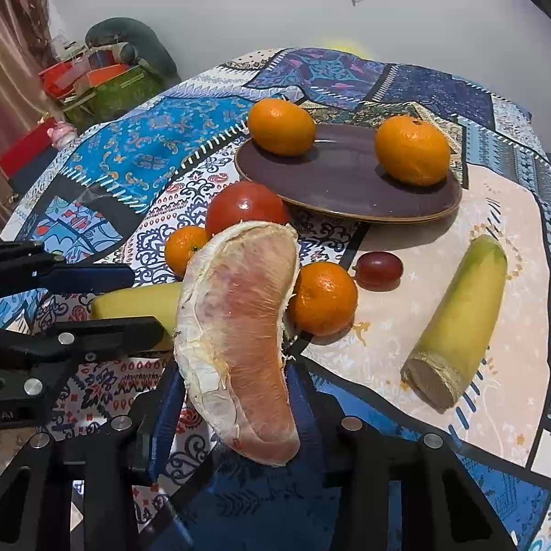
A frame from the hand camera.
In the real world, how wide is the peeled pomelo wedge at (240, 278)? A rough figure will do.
Approximately 4 cm.

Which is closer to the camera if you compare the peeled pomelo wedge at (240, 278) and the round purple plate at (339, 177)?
The peeled pomelo wedge.

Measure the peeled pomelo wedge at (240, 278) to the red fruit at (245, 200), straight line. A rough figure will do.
Approximately 6 cm.

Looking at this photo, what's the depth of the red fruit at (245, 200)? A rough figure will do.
Approximately 15 cm.

